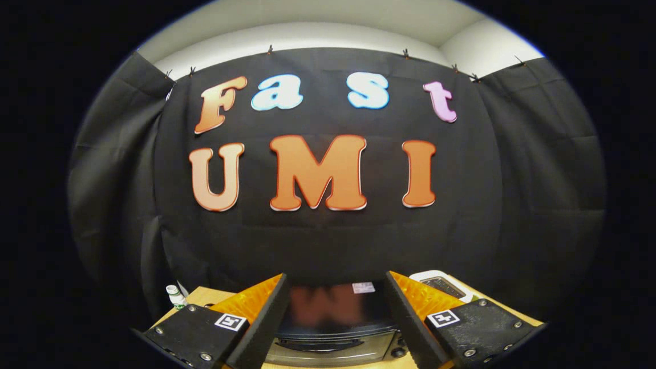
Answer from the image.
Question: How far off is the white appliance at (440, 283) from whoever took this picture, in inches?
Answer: Looks like 14.1in.

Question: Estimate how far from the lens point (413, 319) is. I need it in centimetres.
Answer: Roughly 6.3cm from the viewpoint.

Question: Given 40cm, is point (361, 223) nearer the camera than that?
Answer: No

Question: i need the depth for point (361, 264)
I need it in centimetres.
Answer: About 63.2cm.

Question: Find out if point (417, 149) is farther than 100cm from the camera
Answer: No

